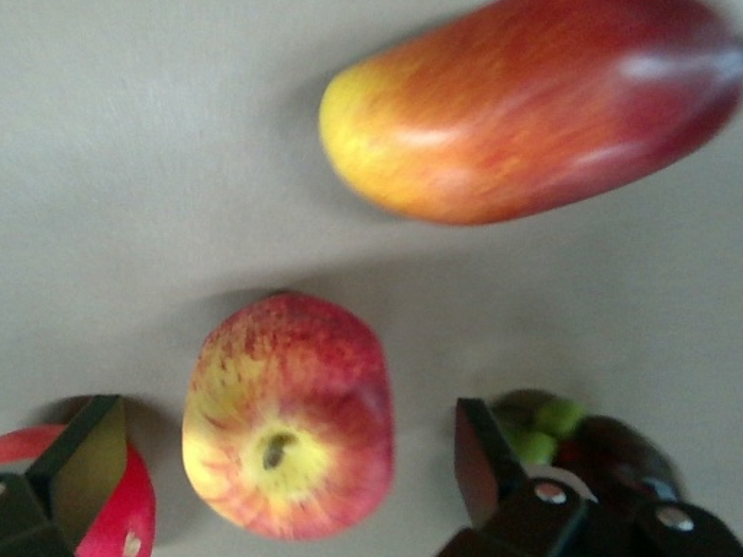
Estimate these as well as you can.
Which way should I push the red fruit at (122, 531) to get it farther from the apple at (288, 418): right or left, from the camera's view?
Left

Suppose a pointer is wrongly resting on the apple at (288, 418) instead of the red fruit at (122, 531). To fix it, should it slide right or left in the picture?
Left

